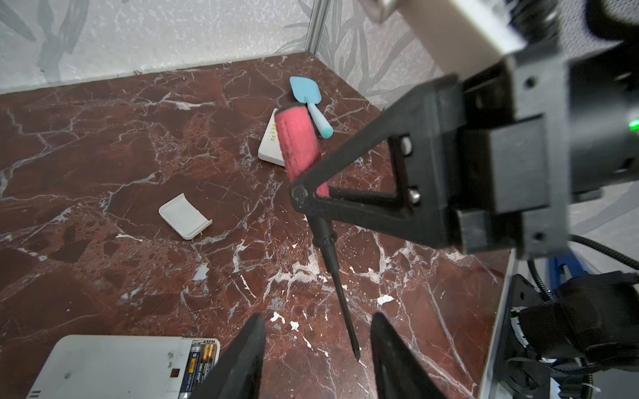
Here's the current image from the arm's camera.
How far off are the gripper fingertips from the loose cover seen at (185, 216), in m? 0.261 meters in a straight line.
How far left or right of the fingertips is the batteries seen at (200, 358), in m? 0.112 meters left, more or less.
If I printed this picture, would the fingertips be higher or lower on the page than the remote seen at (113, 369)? The fingertips are higher in the picture.
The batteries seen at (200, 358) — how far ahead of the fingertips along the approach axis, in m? About 0.069 meters.
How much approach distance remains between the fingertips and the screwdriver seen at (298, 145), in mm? Around 60 millimeters forward.
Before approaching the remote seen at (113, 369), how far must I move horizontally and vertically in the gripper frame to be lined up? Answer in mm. The alignment correction needed for the remote seen at (113, 369) in the gripper frame is 177 millimeters left and 124 millimeters down.
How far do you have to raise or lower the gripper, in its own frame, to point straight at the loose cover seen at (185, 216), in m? The up/down move of the end effector in its own frame that lines it up with the loose cover seen at (185, 216) is 0.061 meters down.
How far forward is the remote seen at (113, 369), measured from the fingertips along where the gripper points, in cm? Around 5.3 centimeters to go.
